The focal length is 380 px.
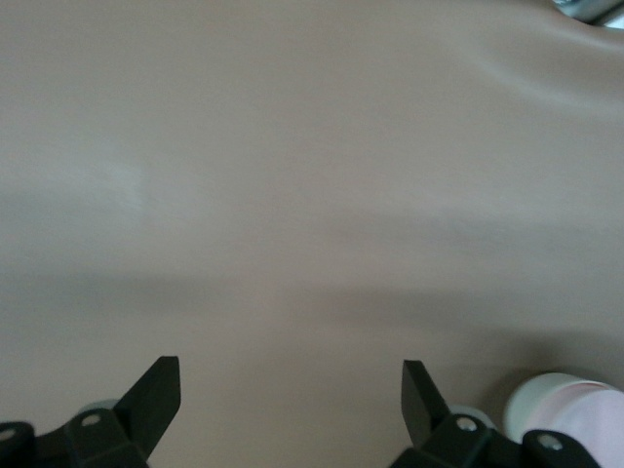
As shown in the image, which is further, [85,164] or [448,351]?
[448,351]

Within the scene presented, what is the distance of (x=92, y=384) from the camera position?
0.36 m

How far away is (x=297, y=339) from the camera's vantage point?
0.37 meters

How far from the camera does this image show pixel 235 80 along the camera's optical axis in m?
0.35

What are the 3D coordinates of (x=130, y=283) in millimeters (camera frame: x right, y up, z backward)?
(-176, -43, -358)

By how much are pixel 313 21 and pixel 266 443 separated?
1.354 ft

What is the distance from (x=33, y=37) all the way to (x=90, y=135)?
0.321 feet

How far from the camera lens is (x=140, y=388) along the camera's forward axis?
0.412 feet

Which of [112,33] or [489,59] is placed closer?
[112,33]

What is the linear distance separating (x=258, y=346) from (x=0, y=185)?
282mm

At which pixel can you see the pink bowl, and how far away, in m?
(597, 429), 0.343 m

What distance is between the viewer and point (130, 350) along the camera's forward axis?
0.36 meters

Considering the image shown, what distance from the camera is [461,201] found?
374 mm

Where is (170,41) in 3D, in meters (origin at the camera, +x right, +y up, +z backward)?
(-0.135, 0.183, -0.348)

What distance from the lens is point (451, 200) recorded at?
374 mm

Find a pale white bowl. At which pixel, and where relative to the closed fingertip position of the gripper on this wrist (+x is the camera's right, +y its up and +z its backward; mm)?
(538, 395), offset (227, -90, -199)

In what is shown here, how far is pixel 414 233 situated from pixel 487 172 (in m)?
0.10

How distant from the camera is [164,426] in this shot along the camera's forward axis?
138 mm
